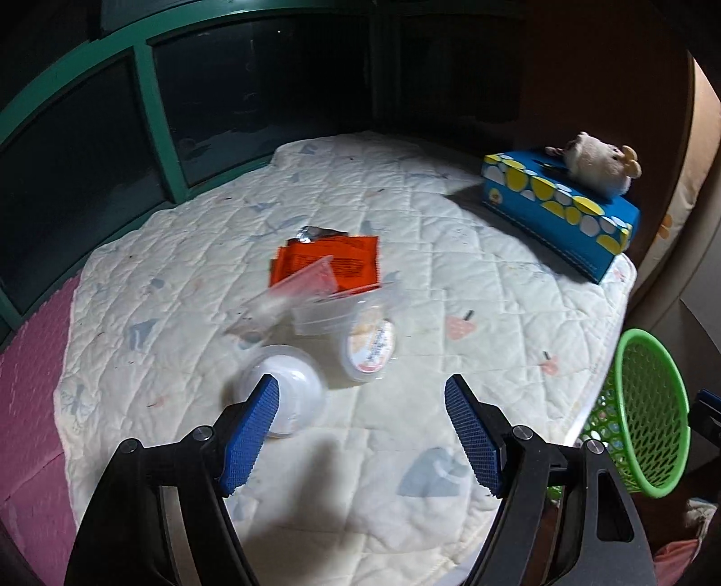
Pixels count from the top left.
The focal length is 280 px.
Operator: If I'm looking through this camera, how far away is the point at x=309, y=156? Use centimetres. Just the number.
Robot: 56.2
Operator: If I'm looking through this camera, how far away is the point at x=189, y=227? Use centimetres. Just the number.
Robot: 40.7
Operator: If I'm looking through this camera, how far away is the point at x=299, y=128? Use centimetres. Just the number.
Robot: 59.8
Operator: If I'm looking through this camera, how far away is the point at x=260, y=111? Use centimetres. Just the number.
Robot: 50.6
